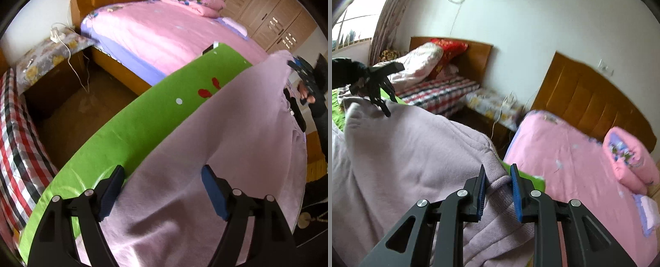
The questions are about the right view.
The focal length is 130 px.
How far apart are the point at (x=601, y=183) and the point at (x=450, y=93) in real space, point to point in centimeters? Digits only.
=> 121.7
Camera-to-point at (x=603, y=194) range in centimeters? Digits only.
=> 44.1
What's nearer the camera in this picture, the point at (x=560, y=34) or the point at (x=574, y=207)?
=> point at (x=574, y=207)
